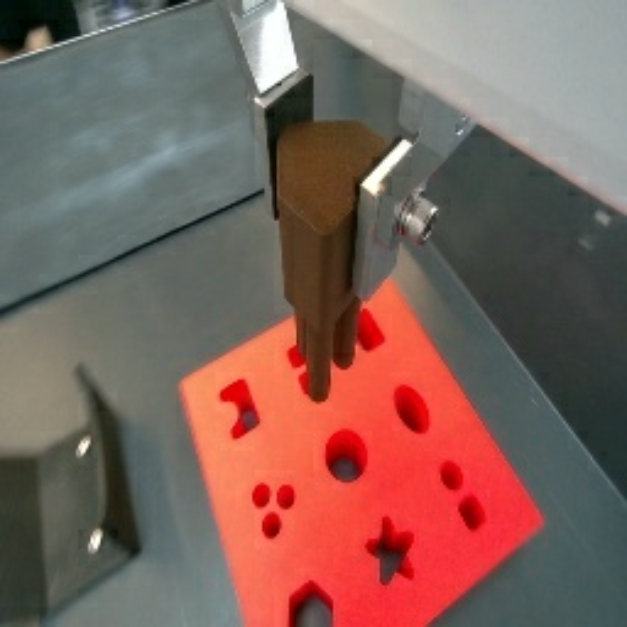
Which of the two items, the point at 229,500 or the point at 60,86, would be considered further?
the point at 60,86

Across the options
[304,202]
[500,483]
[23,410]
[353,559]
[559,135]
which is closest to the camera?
[559,135]

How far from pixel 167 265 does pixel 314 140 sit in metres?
0.413

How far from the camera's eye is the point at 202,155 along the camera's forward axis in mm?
520

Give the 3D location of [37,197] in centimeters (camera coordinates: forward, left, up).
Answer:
(47.4, 33.6, 10.9)

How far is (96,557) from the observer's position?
333mm

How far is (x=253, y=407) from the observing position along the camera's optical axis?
1.252ft

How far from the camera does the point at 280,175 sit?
12.2 cm

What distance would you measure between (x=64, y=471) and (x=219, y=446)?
16.7cm

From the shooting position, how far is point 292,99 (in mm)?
130

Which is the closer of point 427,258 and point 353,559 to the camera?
point 353,559

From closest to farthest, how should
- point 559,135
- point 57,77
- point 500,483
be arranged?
point 559,135 < point 500,483 < point 57,77

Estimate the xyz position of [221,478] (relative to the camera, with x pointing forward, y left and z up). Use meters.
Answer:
(0.318, 0.071, -0.104)

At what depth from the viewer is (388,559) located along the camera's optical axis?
12.47 inches

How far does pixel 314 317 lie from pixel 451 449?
237 mm

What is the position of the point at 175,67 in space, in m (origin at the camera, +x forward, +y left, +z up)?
(0.493, 0.171, 0.240)

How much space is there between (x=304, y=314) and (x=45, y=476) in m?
0.360

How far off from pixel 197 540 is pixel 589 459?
37.4cm

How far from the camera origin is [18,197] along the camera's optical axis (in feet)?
1.537

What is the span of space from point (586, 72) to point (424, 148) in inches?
1.89

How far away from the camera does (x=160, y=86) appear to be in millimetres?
491

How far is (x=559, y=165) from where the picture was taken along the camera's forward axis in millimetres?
65
